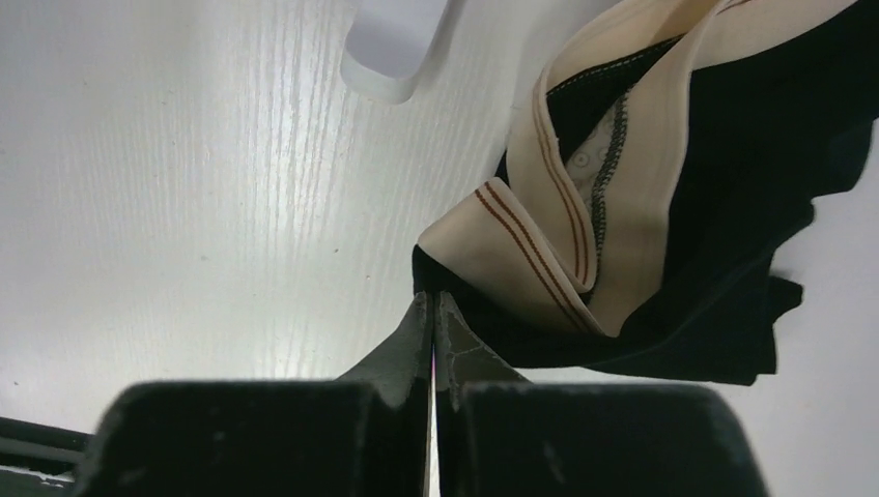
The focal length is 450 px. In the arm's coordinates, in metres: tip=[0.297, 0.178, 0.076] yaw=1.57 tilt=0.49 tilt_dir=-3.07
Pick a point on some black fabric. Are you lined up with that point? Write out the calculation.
Black fabric: at (786, 103)
Spot straight below the gripper: (434, 285)
Offset right in the image ~ 0.125 m
Offset up in the image ~ 0.060 m
Image right, in the arm's axes = (cos(yaw), sin(yaw)) = (cos(1.57), sin(1.57)) = (0.001, 1.000)
Image up, in the arm's axes = (-sin(yaw), cos(yaw)) = (-1.000, 0.001)
Move = offset right * image right + offset up * image up = 0.125 * (0.001, 1.000) + 0.060 * (-1.000, 0.001) = (-0.060, 0.125) m
New position = tip + move = (0.297, 0.178) + (-0.060, 0.125) = (0.237, 0.303) m
Length of the move = sqrt((-0.060)**2 + 0.125**2) = 0.139 m
Lined up (within 0.02 m)? 0.139 >= 0.02, so no
